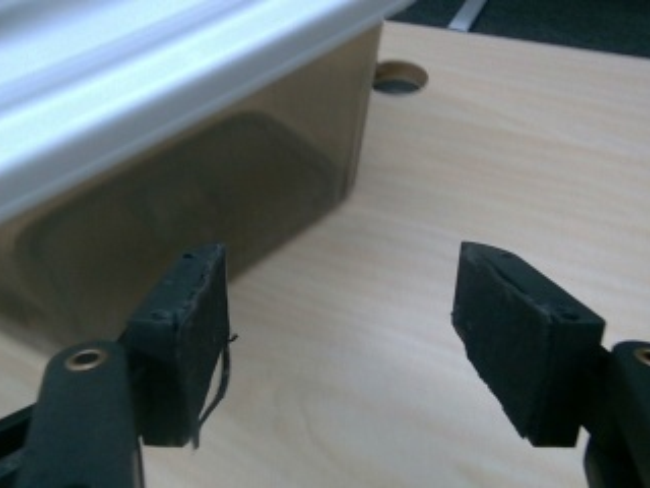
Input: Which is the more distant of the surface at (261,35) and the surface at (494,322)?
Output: The surface at (261,35) is more distant.
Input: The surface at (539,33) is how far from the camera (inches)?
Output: It's 61.5 in away.
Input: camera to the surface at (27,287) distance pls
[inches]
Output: It's about 6.5 in away.
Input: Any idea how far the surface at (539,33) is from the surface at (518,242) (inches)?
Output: It's about 64.2 in.
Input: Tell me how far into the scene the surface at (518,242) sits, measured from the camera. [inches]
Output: I'd estimate 9.8 in.
